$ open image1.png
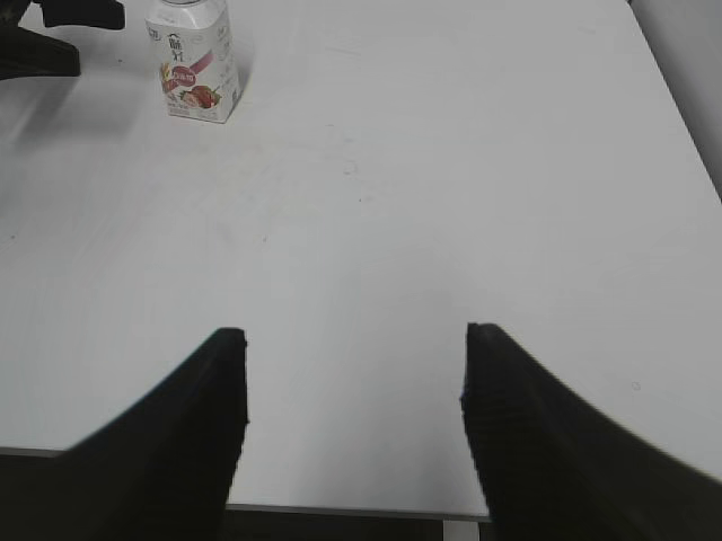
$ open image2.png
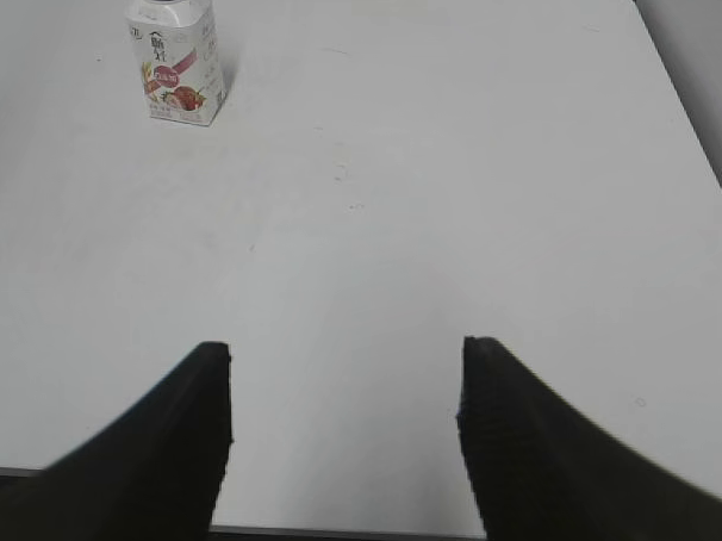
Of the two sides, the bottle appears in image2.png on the left.
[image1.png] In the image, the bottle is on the left.
